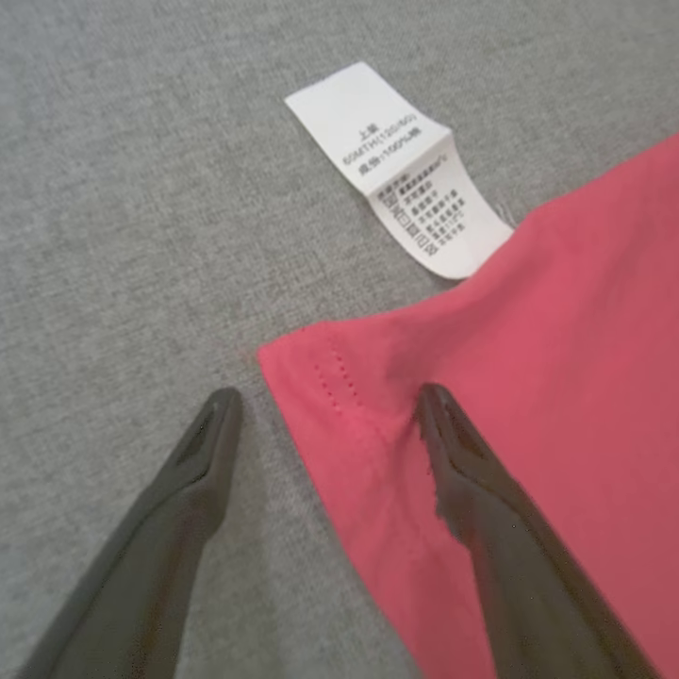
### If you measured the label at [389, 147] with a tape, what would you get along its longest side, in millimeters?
It measures roughly 60 millimeters.

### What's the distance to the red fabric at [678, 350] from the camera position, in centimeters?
About 12.0 centimeters from the camera.

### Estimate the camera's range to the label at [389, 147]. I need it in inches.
About 4.5 inches.

